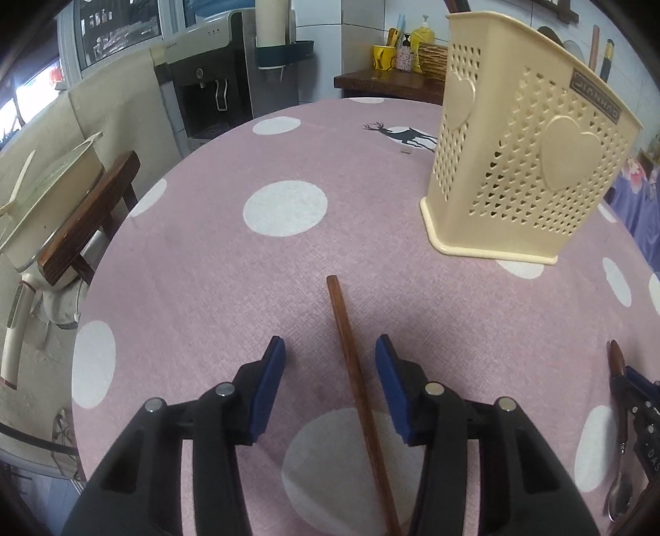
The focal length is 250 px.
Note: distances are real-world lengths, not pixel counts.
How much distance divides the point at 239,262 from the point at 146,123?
81.1 centimetres

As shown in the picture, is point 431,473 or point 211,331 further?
point 211,331

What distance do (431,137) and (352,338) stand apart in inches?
11.44

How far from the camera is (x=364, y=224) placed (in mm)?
178

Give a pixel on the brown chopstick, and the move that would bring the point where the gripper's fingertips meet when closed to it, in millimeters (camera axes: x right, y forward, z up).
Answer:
(351, 359), offset (10, -9, -6)

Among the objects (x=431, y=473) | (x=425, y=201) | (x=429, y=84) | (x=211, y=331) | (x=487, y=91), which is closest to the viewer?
(x=431, y=473)

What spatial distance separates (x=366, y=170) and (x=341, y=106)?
0.222 metres

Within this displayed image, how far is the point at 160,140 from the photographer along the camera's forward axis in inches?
24.30

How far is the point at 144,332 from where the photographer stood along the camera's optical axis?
13.0 centimetres

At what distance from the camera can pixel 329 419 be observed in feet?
0.346

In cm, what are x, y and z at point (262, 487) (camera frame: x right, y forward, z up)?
(-3.2, 8.4, -9.8)

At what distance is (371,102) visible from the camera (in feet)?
1.211

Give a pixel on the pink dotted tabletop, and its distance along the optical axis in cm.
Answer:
(198,264), 16.1 cm

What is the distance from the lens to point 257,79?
513 mm

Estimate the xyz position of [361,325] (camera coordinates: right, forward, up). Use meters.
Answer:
(0.016, 0.134, -0.026)

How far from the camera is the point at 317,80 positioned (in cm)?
64.2

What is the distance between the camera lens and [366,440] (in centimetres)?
9.9

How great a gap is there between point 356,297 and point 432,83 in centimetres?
76.9

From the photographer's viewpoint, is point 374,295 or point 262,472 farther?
point 374,295

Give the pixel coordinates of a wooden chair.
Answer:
(87, 219)
